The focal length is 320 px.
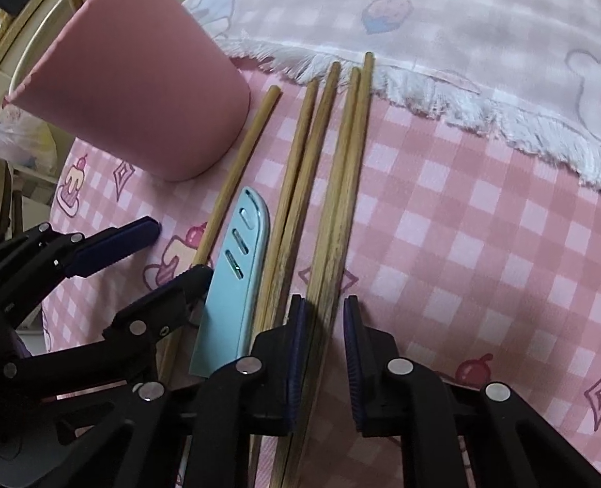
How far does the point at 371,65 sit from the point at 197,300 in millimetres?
145

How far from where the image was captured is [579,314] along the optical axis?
0.093m

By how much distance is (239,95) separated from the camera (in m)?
0.153

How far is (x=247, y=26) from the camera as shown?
0.173 metres

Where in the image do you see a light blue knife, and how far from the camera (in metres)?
[232, 285], 0.144 metres

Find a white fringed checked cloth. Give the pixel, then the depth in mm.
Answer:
(504, 36), 114 mm

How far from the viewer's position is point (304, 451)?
0.127 meters

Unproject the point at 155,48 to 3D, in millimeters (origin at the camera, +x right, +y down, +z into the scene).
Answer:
(-57, -73, 97)

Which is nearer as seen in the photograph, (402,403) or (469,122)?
(402,403)

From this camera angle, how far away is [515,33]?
4.40 inches

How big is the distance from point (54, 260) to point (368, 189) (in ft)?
0.522

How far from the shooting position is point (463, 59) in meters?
0.121

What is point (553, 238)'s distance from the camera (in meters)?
0.102

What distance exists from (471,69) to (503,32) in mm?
37

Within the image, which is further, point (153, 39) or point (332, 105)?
point (332, 105)

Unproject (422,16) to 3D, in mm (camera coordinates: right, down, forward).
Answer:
(65, -123, 132)

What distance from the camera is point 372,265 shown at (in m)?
0.129

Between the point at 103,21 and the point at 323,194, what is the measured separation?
0.379 ft

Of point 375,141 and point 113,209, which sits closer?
point 375,141
